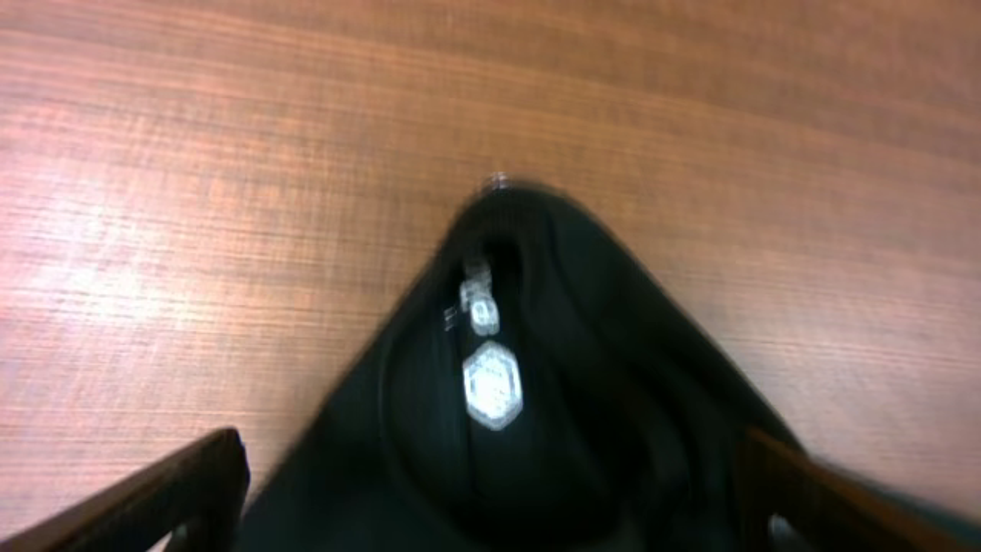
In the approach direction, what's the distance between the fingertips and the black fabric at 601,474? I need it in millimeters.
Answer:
Approx. 39 mm
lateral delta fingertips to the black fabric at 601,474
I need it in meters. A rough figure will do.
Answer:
0.03 m right
